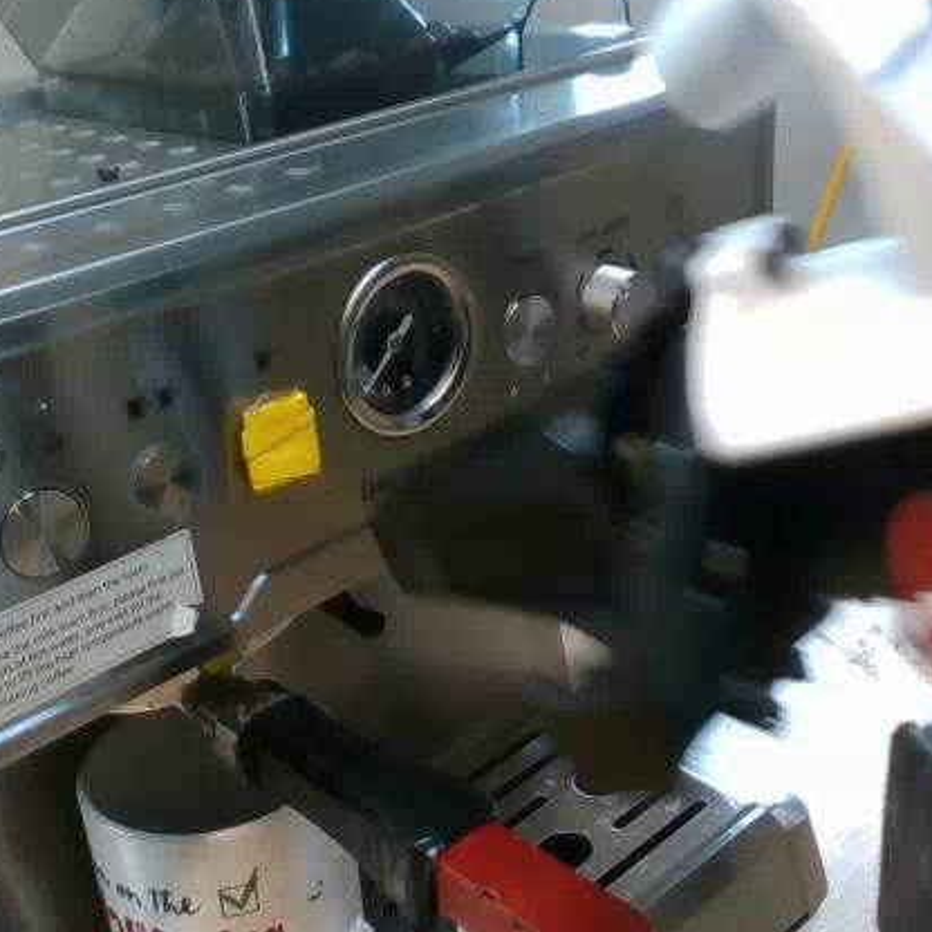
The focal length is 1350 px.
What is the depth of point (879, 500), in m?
0.226
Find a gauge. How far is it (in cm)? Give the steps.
Pixel: (406, 334)
Edges: (405, 254), (405, 433)
Size in the image = 433 - 254 = 179 px
Real size ≈ 4.5 cm
Distance = focal length * real size / size in the image = 1350 * 4.5 / 179 = 33.9 cm
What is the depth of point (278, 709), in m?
0.346
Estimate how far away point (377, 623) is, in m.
0.422
